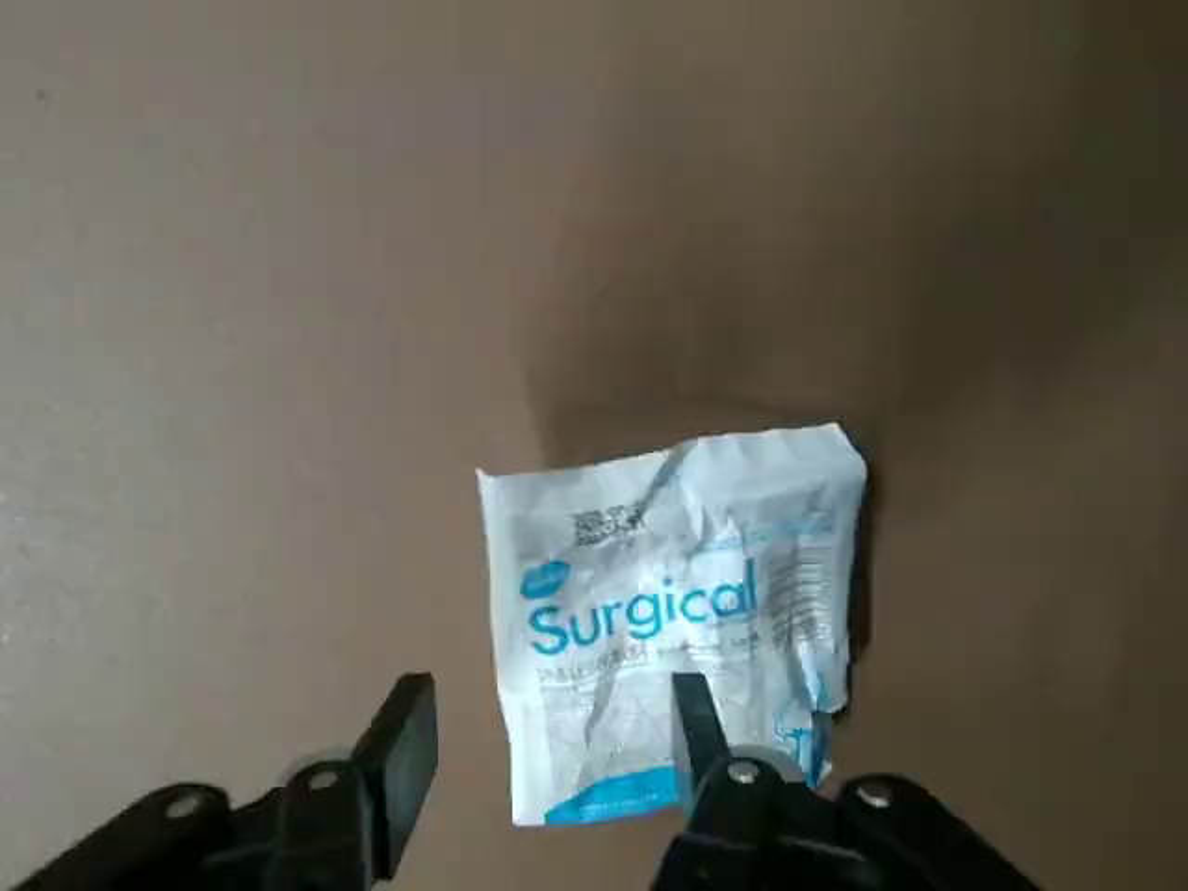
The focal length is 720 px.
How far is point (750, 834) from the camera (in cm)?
8.7
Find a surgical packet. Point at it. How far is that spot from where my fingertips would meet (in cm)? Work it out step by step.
Where the fingertips would meet: at (557, 700), depth ~ 15.6 cm
Surgical packet: at (672, 615), depth ~ 16.4 cm
Ahead = object depth - fingertip depth = 16.4 - 15.6 = 0.8 cm
Right of the fingertips ~ 2.6 cm
Down from the fingertips ~ -1.7 cm
Total distance = sqrt(ahead**2 + right**2 + down**2) = sqrt(0.8**2 + 2.6**2 + (-1.7)**2) = 3.2 cm
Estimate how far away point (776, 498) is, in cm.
16.0
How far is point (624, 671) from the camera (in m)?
0.17
